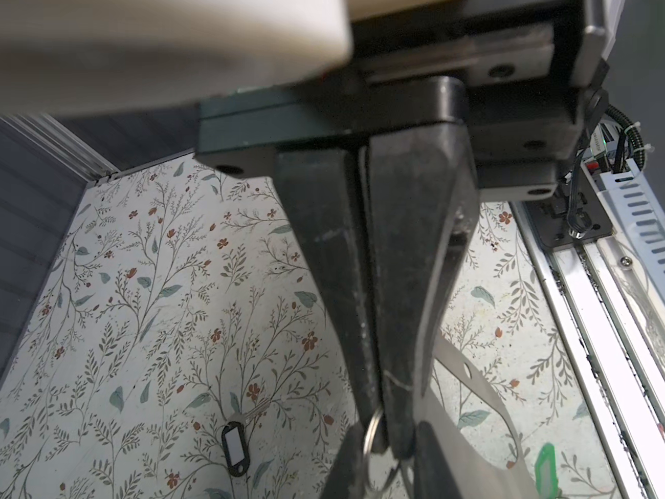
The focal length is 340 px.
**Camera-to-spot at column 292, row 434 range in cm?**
35.1

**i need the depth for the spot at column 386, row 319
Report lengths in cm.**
8.2

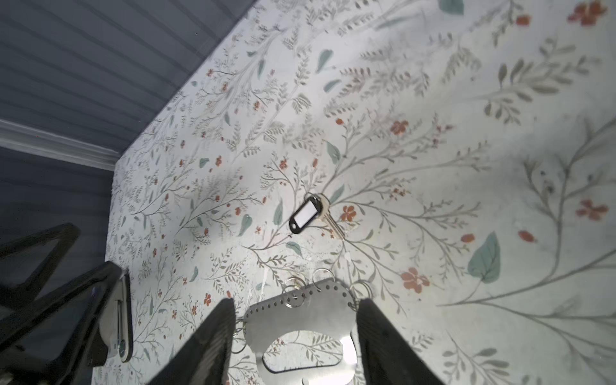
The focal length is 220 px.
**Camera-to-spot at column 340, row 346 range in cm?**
19.7

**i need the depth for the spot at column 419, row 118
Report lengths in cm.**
19.5

